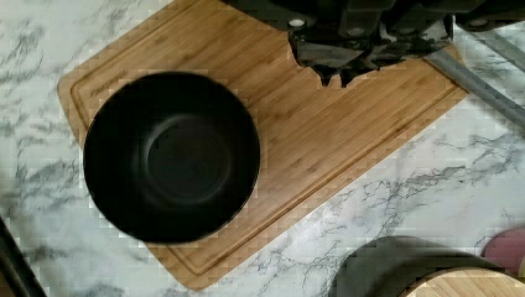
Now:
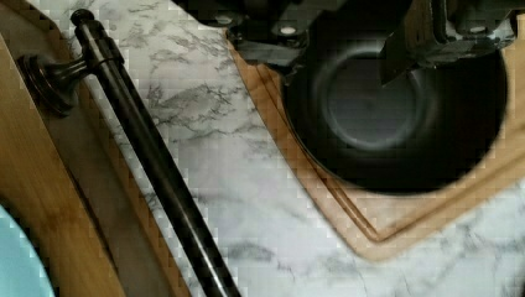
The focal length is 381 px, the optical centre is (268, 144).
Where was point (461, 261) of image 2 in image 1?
[275, 280]
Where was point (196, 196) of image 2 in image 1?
[56, 251]
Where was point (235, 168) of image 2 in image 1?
[89, 226]
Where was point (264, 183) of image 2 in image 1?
[112, 235]
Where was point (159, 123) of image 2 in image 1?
[25, 195]
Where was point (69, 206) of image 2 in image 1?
out of view
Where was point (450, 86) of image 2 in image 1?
[241, 142]
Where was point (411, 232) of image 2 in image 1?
[227, 262]
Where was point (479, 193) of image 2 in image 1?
[278, 224]
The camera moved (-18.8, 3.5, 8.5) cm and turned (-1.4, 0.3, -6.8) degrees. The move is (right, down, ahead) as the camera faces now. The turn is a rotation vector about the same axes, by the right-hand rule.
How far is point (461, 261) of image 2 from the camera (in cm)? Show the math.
Same point in image 1: (275, 280)
Lens distortion: small
Without the rotation = (275, 280) rotated by (1.4, -0.3, 6.8) degrees = (257, 269)
Disparity in x = 257 - 461 = -204 px
Pixels from centre = 257 - 268 = -11 px
Depth = (focal length · move right - pixels from centre · move ahead) / disparity = (381 · (-18.8) - (-11) · 8.5) / (-204) = (-7162.8 - (-93.5)) / (-204) = -7069.3 / (-204) = 34.7 cm
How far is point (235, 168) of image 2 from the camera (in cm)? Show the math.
Same point in image 1: (89, 226)
Lens distortion: small
Without the rotation = (89, 226) rotated by (1.4, -0.3, 6.8) degrees = (79, 195)
Disparity in x = 79 - 235 = -156 px
Pixels from centre = 79 - 268 = -189 px
Depth = (focal length · move right - pixels from centre · move ahead) / disparity = (381 · (-18.8) - (-189) · 8.5) / (-156) = (-7162.8 - (-1606.5)) / (-156) = -5556.3 / (-156) = 35.6 cm
